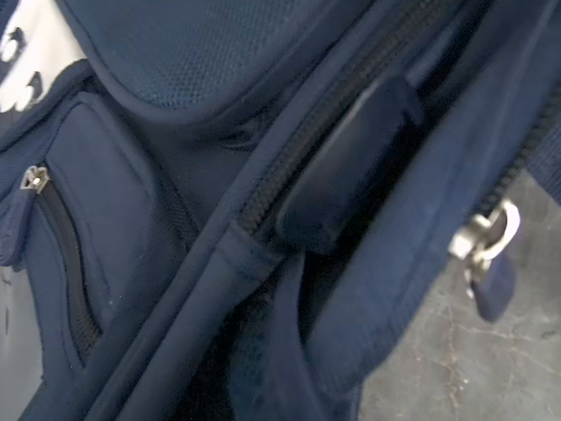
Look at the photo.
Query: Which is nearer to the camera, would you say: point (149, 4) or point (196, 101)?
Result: point (196, 101)
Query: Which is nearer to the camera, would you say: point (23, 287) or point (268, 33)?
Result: point (268, 33)
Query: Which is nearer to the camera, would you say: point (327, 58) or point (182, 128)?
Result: point (327, 58)
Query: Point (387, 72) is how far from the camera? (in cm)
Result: around 8.5 cm
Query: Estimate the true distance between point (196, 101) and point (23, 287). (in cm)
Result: around 10.7 cm
